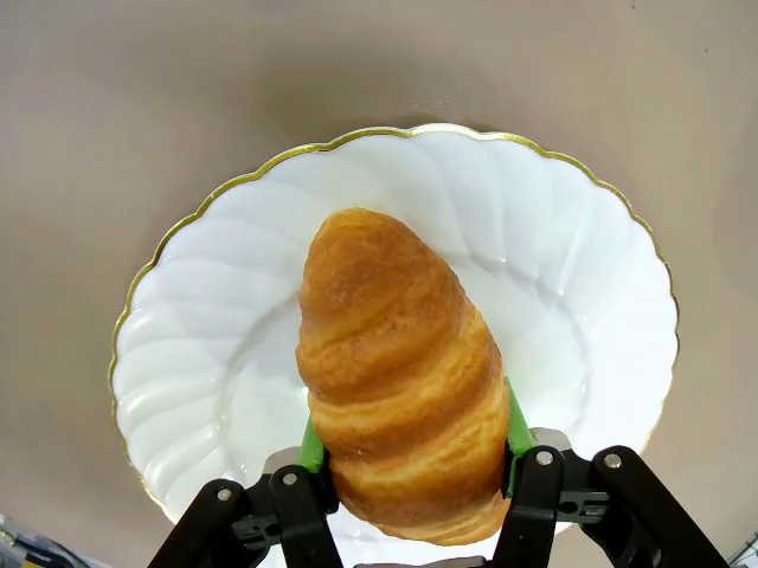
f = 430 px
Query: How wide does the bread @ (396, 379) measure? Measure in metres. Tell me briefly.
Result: I'd put it at 0.057 m.
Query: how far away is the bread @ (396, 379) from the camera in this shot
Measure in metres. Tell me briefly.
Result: 0.105 m, roughly.
